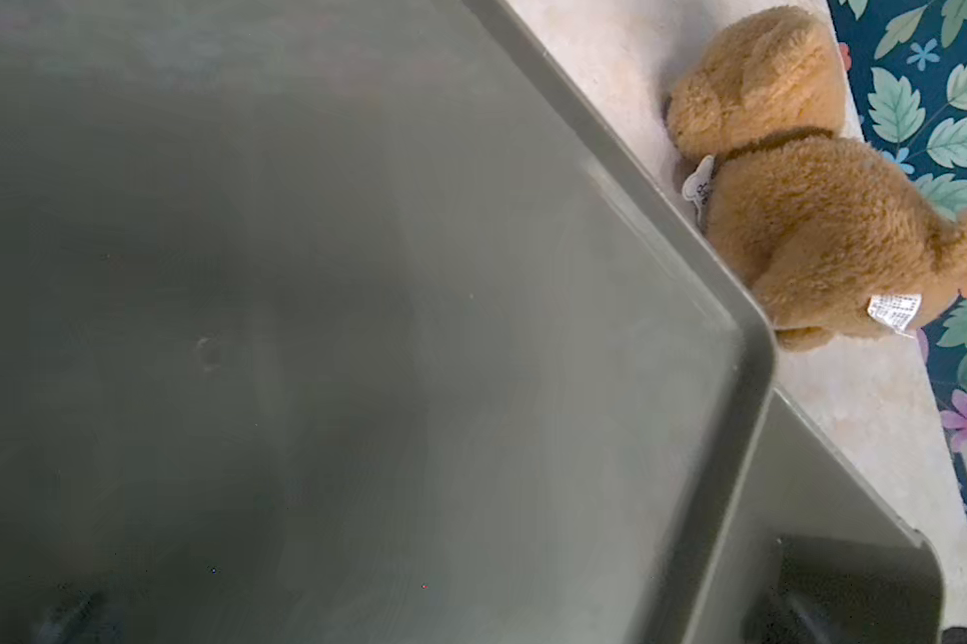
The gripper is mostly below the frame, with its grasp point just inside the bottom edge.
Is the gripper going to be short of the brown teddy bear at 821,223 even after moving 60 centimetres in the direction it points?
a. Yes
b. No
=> b
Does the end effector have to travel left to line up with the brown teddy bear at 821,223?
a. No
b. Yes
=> a
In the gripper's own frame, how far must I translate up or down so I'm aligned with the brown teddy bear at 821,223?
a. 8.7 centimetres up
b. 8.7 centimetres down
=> b
